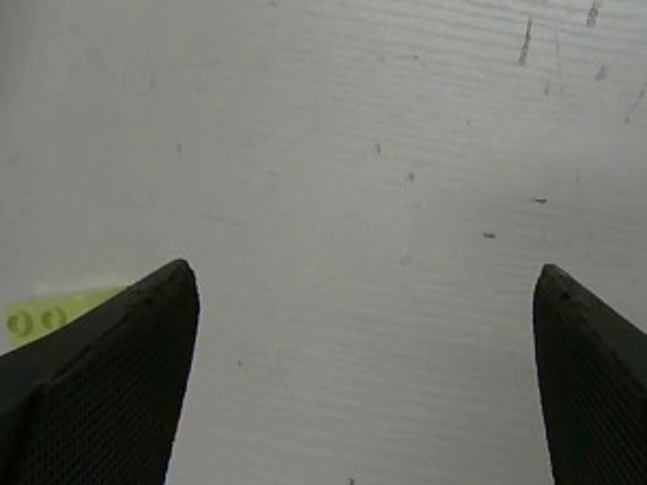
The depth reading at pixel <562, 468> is 12.3cm.
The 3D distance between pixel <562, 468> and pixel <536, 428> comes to 18.6cm.
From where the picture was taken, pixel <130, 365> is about 11.8cm away.
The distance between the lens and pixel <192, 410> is 34.8cm.
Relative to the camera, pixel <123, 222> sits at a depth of 35.0cm.
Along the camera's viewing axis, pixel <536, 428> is 30.1cm out.
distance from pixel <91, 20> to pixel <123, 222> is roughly 8.3cm
